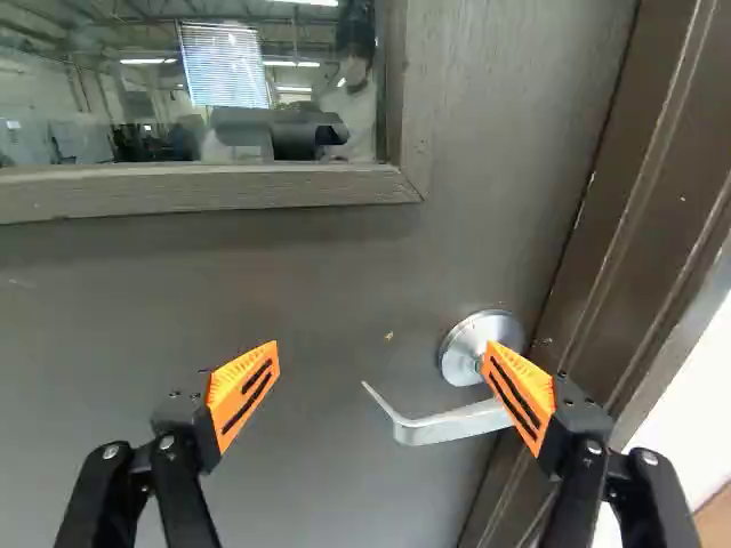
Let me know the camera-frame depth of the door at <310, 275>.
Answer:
188 mm
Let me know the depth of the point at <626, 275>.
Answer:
194 mm
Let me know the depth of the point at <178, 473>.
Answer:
92 mm
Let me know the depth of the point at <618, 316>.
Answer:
203 mm
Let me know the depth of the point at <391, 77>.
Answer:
152 mm
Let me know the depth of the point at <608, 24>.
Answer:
162 mm
